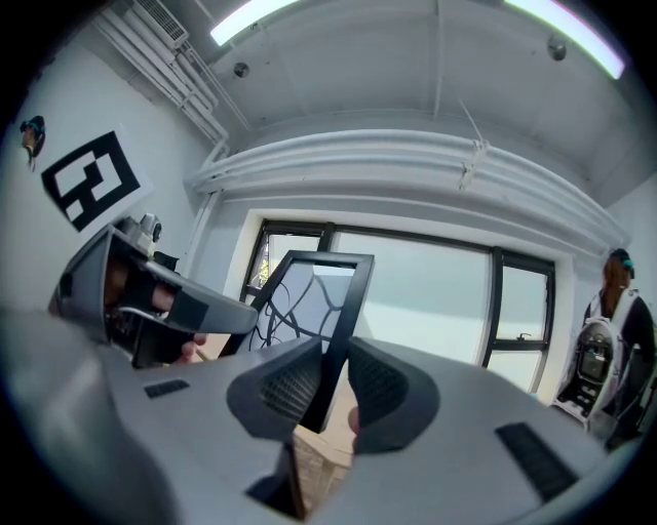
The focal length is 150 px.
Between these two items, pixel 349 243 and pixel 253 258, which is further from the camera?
pixel 253 258

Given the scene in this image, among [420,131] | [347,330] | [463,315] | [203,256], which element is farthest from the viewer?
[203,256]

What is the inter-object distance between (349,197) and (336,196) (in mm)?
123

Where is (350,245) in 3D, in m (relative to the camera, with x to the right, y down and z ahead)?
(0.181, -0.154, 1.549)

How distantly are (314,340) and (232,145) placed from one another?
9.610 ft

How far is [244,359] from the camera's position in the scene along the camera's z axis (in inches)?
2.58

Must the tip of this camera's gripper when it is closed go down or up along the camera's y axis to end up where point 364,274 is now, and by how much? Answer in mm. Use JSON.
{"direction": "up", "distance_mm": 41}

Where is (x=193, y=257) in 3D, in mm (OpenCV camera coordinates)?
(-1738, -36, 1546)

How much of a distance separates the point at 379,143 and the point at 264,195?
135.3 centimetres

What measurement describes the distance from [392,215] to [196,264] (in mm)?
2360

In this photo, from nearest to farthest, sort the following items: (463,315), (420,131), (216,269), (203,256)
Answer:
(420,131), (463,315), (216,269), (203,256)

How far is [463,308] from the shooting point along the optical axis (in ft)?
3.601

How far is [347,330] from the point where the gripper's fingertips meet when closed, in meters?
0.021

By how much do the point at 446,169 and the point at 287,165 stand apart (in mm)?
1167

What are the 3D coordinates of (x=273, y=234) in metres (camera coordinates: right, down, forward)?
(-0.721, -0.324, 1.800)

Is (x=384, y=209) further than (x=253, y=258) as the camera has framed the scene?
No

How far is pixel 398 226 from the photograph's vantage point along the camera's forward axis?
127.8 centimetres

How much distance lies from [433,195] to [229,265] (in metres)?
2.071

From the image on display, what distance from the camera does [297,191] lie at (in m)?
1.463

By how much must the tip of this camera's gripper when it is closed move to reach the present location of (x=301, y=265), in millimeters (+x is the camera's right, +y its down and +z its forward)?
(-26, -48, 55)

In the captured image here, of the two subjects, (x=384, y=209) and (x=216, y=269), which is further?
(x=216, y=269)

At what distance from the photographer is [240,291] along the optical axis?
5.427 ft

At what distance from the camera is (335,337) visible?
11.5 cm

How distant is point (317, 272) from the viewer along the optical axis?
0.152 metres

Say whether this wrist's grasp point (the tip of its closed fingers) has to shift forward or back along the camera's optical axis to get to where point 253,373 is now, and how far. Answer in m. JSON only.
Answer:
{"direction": "back", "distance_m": 0.051}

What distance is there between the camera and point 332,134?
0.810 m

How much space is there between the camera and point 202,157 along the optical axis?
5.093 ft
